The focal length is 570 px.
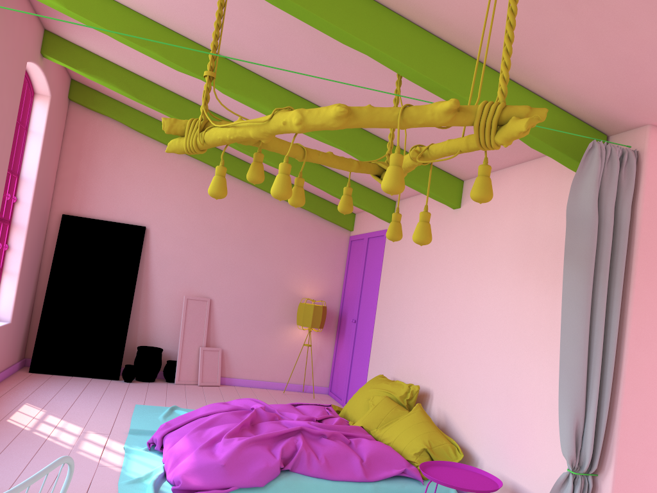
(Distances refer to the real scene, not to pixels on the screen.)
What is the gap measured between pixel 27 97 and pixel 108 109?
4.46 feet

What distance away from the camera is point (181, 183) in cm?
863

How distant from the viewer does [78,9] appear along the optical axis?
4.85 meters

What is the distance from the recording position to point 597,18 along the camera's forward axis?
282cm

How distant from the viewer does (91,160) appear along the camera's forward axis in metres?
8.30

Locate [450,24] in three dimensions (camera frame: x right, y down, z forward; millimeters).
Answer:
(720, -1344, 3350)

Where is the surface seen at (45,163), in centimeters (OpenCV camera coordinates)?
(-371, -118, 747)

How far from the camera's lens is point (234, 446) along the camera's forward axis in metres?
4.31

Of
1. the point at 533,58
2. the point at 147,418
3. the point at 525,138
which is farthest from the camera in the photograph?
the point at 147,418

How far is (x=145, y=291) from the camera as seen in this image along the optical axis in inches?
333

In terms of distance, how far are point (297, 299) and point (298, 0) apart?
243 inches

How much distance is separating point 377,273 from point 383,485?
3.67 metres

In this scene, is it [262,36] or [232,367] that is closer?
[262,36]

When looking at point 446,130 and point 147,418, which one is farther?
point 147,418

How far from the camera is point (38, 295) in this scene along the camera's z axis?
26.4ft

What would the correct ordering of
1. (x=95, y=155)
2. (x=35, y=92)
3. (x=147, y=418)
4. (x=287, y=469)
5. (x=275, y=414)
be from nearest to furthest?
(x=287, y=469) < (x=275, y=414) < (x=147, y=418) < (x=35, y=92) < (x=95, y=155)

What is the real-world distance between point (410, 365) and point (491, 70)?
3627mm

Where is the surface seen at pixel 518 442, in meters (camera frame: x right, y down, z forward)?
(1.43, 1.42, 4.27)

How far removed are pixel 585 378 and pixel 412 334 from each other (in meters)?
3.03

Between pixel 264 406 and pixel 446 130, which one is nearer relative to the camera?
pixel 446 130

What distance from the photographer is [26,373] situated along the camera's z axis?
24.7ft

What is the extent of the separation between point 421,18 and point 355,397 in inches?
160

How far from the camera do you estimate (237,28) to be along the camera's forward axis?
177 inches
